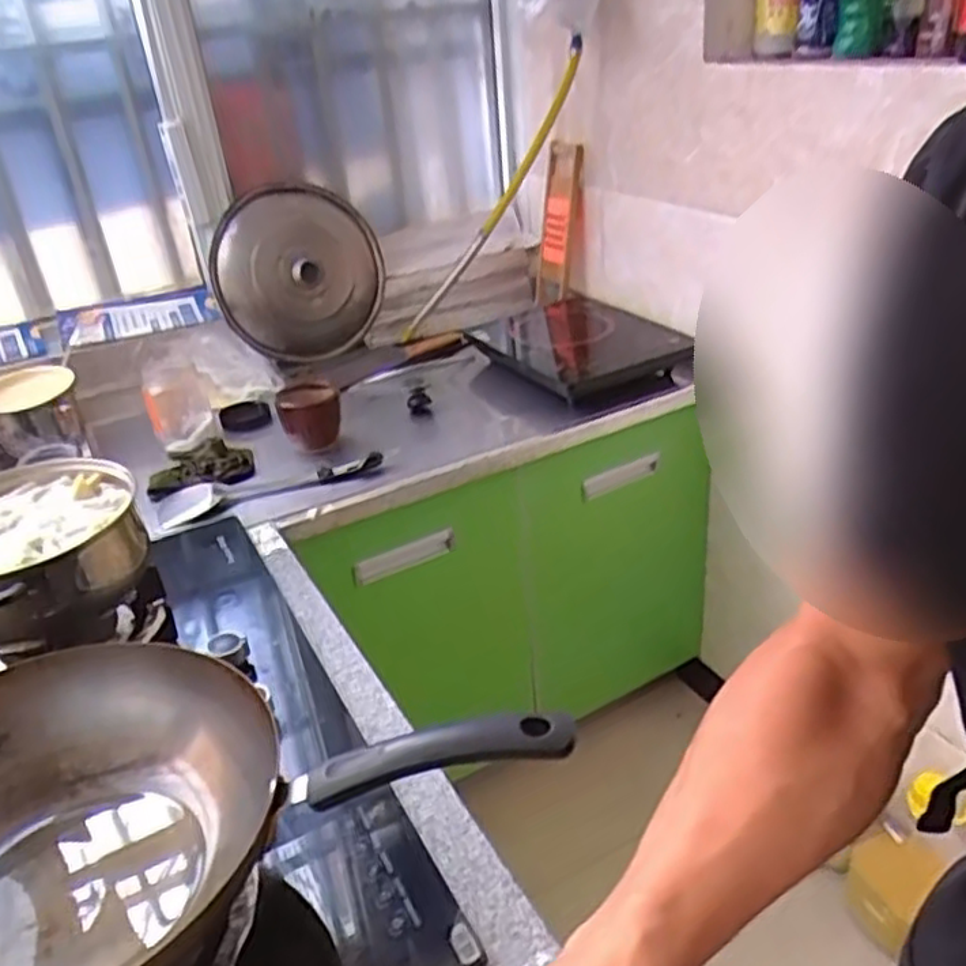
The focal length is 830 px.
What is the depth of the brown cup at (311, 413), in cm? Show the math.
Edge pixels: (308, 381), (308, 453)
True size ~ 11.2 cm
Apparent size = 453 - 381 = 72 px
Depth = focal length * true size / apparent size = 830 * 11.2 / 72 = 129.1 cm
